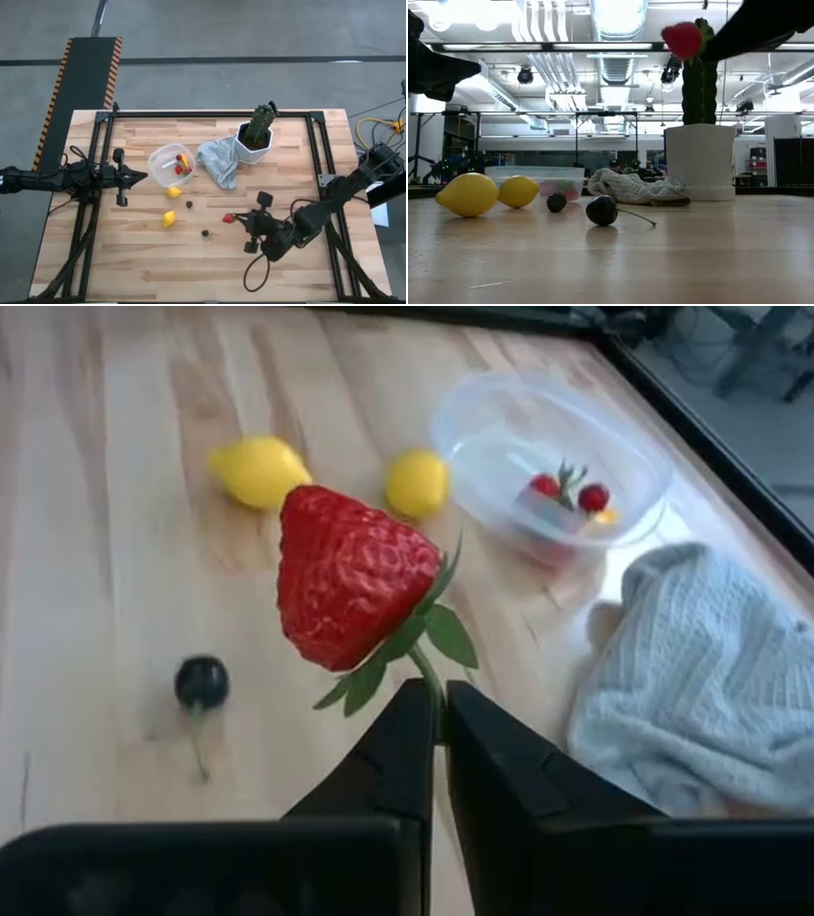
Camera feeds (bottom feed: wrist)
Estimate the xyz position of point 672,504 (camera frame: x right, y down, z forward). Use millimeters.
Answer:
(231, -92, 483)

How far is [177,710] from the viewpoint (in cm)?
24.9

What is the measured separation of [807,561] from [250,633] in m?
0.465

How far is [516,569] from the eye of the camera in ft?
1.222

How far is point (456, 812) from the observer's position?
93 millimetres

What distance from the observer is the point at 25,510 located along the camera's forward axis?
11.50 inches

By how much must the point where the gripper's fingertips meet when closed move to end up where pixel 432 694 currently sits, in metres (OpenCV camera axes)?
(-0.004, -0.003, -0.010)

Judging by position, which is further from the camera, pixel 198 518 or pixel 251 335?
pixel 251 335

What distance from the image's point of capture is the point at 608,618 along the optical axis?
368mm

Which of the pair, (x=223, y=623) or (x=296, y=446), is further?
(x=296, y=446)

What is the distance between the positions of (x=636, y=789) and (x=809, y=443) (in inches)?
139.84

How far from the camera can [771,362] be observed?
326.4cm

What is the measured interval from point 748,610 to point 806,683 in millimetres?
52

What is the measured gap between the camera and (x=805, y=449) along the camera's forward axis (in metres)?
2.944

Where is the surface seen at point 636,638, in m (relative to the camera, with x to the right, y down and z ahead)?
(0.129, 0.016, 0.313)

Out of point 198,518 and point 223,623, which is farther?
point 198,518

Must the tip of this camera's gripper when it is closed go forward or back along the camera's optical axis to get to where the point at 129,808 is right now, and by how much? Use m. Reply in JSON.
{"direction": "forward", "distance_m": 0.110}

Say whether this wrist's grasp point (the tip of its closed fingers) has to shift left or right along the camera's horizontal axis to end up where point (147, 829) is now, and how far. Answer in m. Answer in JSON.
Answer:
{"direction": "left", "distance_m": 0.025}

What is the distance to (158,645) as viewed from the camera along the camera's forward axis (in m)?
0.266

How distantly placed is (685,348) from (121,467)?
12.404 ft

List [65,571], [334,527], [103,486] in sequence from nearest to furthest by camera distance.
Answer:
[334,527], [65,571], [103,486]

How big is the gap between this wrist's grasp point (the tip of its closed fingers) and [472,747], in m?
0.029

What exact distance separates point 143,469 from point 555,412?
0.334 meters

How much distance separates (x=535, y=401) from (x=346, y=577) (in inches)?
16.70

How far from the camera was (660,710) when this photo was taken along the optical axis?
0.983 feet

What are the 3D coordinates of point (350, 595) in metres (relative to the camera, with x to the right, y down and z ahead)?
(-0.012, -0.003, 0.112)

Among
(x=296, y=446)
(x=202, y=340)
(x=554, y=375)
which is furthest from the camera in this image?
(x=554, y=375)
